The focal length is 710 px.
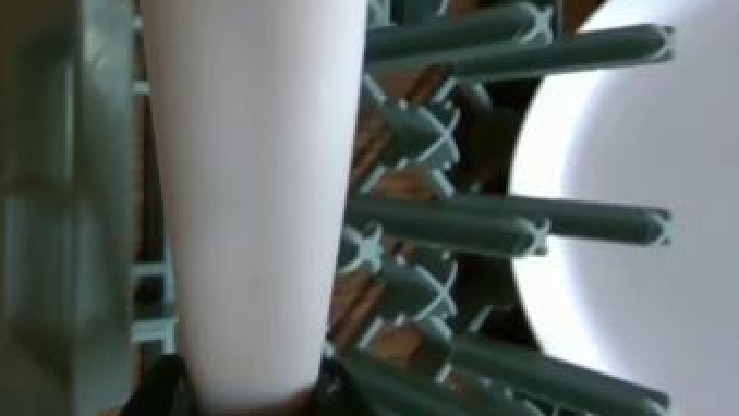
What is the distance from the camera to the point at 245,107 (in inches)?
2.57

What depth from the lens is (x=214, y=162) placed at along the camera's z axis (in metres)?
0.068

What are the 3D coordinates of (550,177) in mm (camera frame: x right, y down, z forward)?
(62, -11, 262)

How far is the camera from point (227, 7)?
61 millimetres

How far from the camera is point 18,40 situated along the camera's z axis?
0.444ft

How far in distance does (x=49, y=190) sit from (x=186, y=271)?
0.195 feet

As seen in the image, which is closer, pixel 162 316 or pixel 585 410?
pixel 162 316

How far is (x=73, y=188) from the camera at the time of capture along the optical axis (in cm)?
11.1

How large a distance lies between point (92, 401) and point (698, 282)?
203mm

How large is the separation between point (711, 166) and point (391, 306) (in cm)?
11.2

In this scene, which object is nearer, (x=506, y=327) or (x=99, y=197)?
(x=99, y=197)

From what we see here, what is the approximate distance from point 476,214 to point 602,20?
0.090m

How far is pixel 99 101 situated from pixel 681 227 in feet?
0.664

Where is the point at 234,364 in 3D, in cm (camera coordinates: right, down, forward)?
(-1.5, 1.8, 8.0)

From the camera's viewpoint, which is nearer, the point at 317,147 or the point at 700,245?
the point at 317,147

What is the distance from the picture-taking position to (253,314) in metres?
0.077

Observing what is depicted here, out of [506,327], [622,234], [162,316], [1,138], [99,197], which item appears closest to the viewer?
[99,197]

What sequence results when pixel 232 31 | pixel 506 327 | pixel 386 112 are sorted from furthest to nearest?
1. pixel 506 327
2. pixel 386 112
3. pixel 232 31

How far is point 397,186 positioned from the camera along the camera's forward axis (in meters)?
0.265

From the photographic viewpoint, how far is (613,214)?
0.219m

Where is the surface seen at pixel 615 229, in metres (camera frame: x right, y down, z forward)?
(0.069, 0.006, 0.218)

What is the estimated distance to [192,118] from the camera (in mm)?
66

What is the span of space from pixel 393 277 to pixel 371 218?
0.038m
